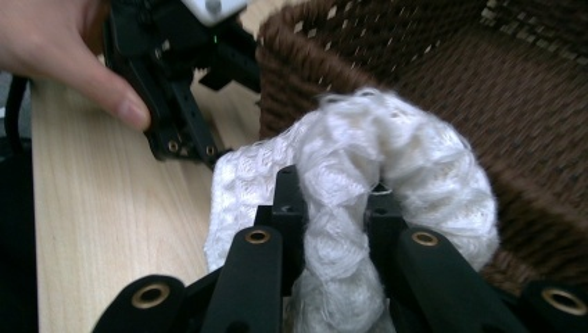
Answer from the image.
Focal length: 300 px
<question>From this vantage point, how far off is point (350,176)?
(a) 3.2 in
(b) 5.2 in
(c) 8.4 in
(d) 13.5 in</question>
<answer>a</answer>
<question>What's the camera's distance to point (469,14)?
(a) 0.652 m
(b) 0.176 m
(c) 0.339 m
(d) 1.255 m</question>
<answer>c</answer>
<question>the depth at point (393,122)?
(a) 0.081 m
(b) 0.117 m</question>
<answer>a</answer>
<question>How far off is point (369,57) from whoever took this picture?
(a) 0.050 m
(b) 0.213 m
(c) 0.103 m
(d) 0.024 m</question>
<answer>b</answer>
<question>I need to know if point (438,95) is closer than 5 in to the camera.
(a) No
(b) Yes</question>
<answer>a</answer>
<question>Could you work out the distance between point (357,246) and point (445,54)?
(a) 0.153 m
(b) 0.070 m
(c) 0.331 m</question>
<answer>c</answer>
